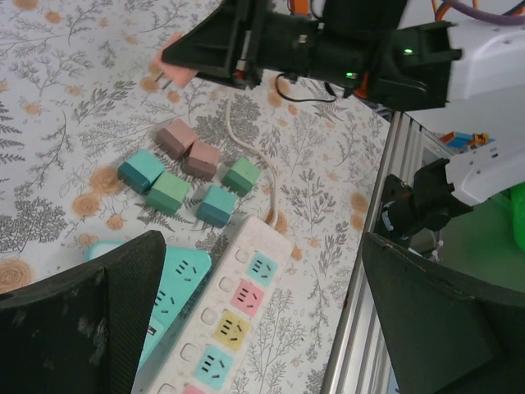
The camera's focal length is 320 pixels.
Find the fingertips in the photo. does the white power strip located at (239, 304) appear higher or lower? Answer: lower
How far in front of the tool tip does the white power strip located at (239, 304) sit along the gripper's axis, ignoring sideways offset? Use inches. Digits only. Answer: 2.6
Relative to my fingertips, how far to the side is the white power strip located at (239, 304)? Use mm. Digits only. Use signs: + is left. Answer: +26
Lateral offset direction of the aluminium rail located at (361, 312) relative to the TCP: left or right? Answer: right
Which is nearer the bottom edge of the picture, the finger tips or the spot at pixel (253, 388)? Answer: the spot at pixel (253, 388)
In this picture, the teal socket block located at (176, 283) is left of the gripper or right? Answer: left
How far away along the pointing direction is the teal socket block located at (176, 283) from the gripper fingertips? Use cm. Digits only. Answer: 7.5
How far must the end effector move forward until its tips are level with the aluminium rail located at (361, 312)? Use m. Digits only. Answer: 0.100
